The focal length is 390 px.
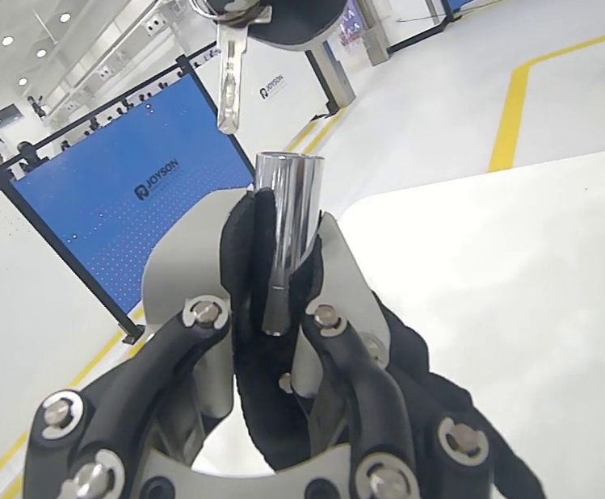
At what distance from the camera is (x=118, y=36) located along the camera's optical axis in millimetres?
5106

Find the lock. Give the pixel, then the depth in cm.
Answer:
(289, 221), 10.3 cm

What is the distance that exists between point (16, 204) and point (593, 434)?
2364 millimetres

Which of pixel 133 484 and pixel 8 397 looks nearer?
pixel 133 484

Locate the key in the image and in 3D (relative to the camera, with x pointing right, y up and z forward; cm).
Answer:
(232, 83), at (-2.3, 5.6, 12.4)

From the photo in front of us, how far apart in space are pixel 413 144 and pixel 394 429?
2599 millimetres

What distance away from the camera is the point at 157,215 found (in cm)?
240.9

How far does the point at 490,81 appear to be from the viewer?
2.66 m

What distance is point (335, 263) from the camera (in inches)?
4.22

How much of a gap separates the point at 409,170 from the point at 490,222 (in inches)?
68.20

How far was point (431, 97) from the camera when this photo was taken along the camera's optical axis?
2.98 metres

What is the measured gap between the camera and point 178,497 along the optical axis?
0.06 meters

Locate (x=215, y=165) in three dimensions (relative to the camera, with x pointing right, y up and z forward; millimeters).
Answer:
(-634, 617, 2752)

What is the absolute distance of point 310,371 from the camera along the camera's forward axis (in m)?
0.09

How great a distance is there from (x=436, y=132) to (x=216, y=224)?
260.6cm

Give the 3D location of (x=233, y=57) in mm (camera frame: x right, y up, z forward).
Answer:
(-22, 63, 122)

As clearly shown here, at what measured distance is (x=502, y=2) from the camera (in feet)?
13.75

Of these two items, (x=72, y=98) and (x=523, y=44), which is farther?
(x=72, y=98)

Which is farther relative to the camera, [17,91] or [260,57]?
[17,91]
